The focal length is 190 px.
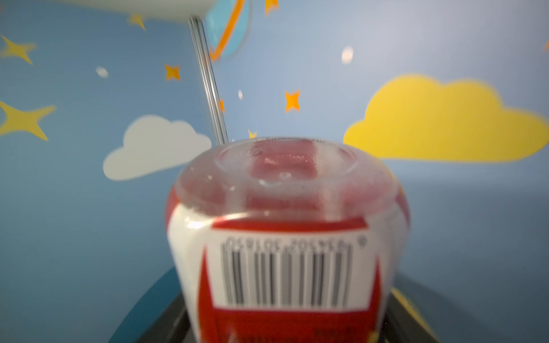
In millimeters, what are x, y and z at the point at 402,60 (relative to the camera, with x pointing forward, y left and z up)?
(299, -197, 141)

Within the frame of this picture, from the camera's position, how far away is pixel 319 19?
1.209 ft

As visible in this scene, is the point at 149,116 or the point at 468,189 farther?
the point at 149,116

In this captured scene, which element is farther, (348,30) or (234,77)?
(234,77)

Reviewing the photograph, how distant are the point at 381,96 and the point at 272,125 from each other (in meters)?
0.273

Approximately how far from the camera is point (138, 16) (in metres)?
0.521

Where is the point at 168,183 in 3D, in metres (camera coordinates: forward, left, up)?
(0.603, 0.338, -0.078)

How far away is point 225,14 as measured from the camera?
544 millimetres

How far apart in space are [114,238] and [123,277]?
111 millimetres

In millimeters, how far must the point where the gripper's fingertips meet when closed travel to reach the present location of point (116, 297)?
687

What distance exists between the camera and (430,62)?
0.277 metres

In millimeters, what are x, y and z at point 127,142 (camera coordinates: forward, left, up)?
(524, 407, 37)

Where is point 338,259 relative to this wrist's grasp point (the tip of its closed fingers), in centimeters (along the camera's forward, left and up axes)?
(-4.4, -1.7, 2.5)

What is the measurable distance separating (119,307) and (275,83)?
71.2 cm

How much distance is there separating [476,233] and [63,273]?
2.738 ft

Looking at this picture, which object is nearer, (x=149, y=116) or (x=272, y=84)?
(x=272, y=84)

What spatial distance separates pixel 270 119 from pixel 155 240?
1.604 feet

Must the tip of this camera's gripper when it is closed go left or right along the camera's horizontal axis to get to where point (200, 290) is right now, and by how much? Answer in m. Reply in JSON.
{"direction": "left", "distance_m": 0.020}

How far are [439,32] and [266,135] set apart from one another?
1.304 feet

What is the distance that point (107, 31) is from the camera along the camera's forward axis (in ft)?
1.589

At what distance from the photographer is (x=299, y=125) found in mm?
464

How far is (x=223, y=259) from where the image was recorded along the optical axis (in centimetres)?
5.0

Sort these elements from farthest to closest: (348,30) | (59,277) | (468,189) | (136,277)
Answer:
(136,277) > (59,277) > (348,30) > (468,189)

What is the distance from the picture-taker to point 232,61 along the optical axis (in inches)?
22.58

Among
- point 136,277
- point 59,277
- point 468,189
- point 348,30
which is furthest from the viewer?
point 136,277

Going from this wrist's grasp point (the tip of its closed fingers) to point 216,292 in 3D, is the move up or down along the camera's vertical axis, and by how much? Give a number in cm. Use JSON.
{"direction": "up", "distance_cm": 1.6}

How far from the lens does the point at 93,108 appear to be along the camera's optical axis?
47.3 centimetres
